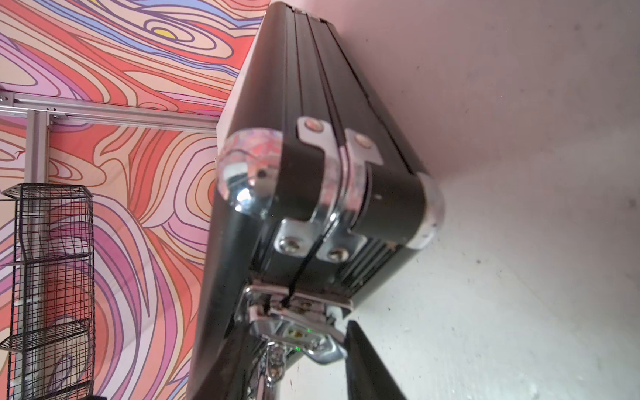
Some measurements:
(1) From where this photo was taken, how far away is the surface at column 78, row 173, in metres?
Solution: 0.51 metres.
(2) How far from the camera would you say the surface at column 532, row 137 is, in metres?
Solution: 0.12 metres.
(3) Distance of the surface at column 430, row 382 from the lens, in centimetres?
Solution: 16 centimetres.
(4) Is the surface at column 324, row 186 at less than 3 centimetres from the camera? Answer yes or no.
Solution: No.
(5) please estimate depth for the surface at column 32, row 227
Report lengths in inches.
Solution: 17 inches.
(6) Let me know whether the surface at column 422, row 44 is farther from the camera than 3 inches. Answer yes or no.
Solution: Yes.
